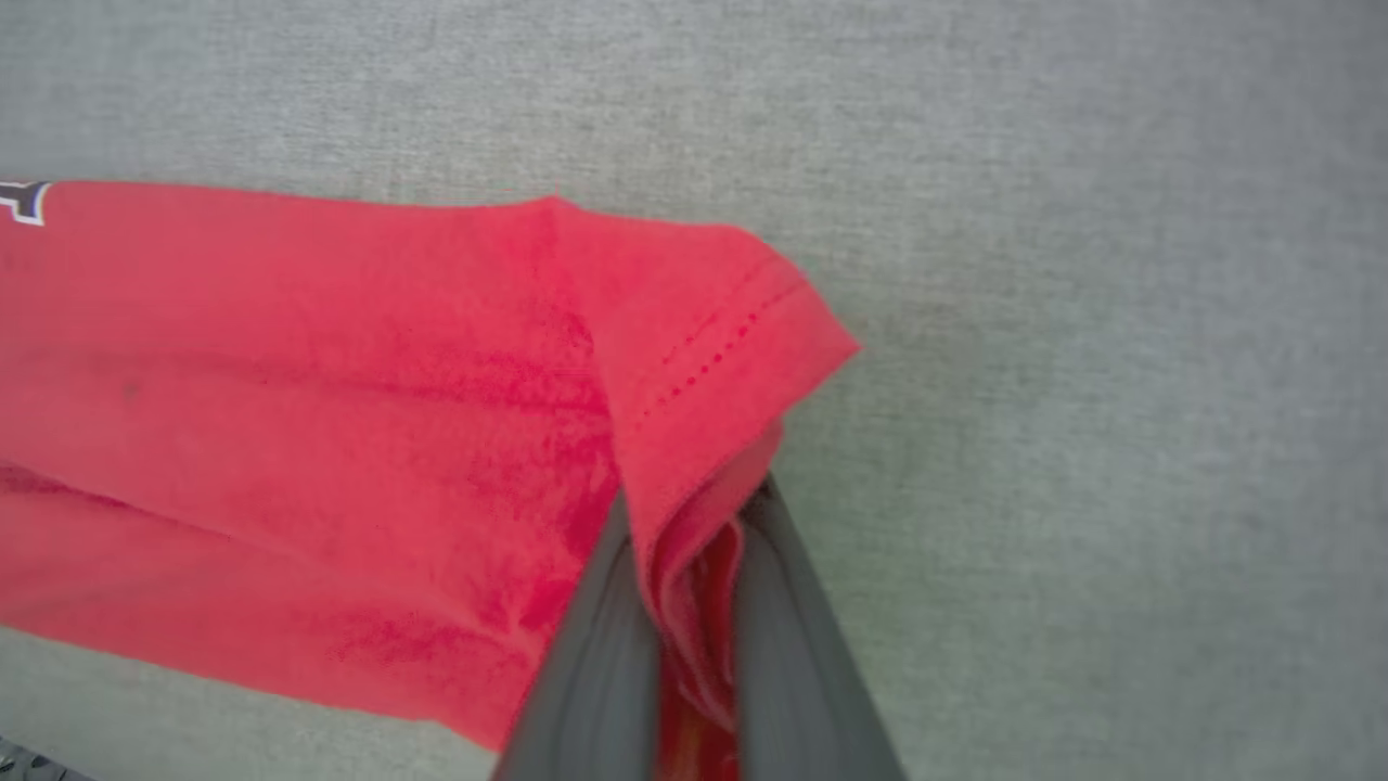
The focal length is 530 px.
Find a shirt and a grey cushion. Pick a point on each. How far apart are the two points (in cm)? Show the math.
Shirt: at (324, 434), depth ≈ 12.9 cm
Grey cushion: at (1084, 324), depth ≈ 11.6 cm
Offset in the image plane ≈ 17.9 cm
Depth offset = 12.9 - 11.6 = 1.3 cm
Straight-line distance = sqrt(offset in the image plane^2 + depth offset^2) = sqrt(17.9^2 + 1.3^2) = 17.9 cm
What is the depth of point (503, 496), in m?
0.121
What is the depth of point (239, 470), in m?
0.131
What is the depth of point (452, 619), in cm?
12.7
